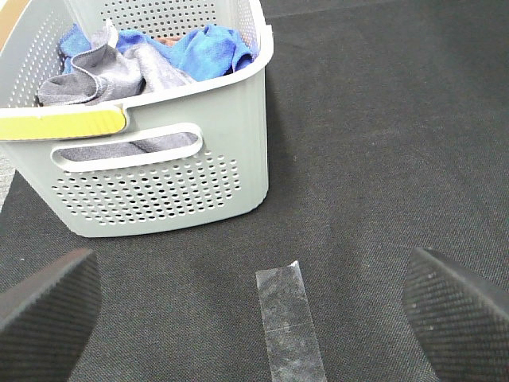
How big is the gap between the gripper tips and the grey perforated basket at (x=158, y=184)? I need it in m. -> 0.256m
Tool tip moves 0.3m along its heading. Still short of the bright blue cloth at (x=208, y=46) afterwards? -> Yes
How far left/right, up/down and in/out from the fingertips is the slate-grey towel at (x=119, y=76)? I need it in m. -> Left: 0.144m, up: 0.018m, forward: 0.353m
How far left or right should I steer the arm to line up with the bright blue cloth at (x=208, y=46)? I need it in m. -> Left: 0.051m
